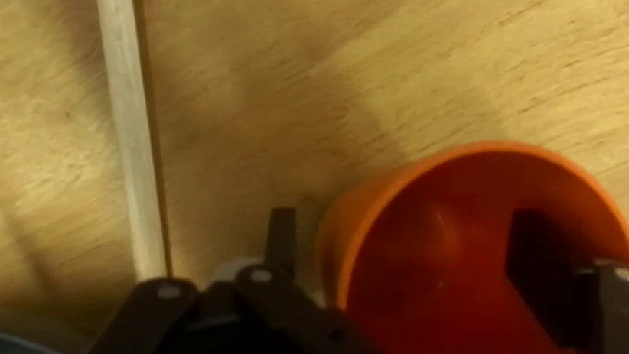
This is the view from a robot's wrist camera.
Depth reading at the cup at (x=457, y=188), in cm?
approximately 20.0cm

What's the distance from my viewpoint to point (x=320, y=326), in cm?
approximately 9.6cm

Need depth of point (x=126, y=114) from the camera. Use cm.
approximately 19.2cm

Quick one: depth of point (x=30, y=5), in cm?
approximately 19.9cm

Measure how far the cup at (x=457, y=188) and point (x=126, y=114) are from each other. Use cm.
approximately 11.8cm

